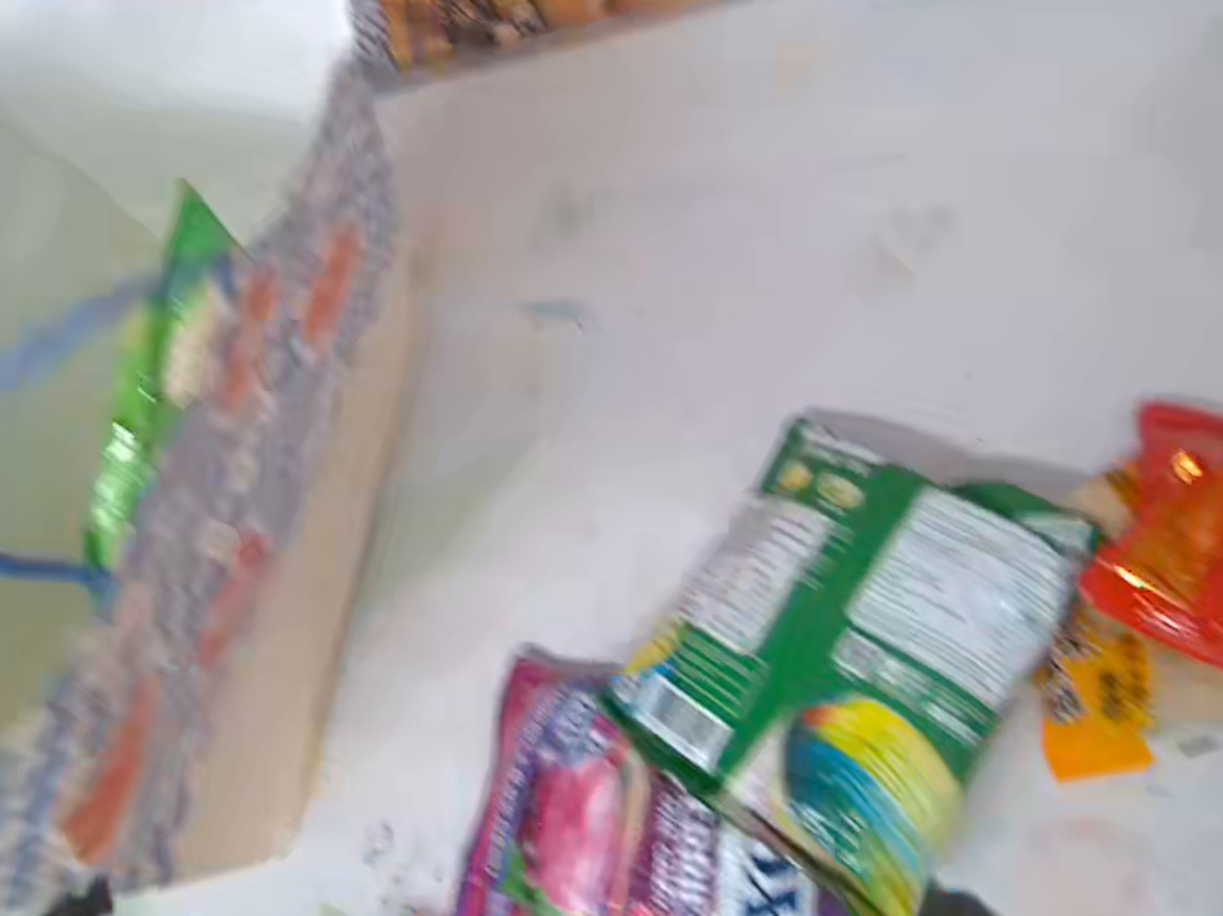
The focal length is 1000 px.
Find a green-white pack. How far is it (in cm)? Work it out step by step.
Position in the image: (850, 642)
Edge pixels: (754, 824), (923, 477)
Apparent size = √((923 - 754)² + (824 - 477)²) = 386 px
True size ≈ 13.3 cm
Depth = focal length × true size / apparent size = 1000 × 13.3 / 386 = 34.5 cm
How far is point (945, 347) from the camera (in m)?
0.429
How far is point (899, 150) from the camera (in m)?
0.485
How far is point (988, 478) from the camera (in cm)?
37.4
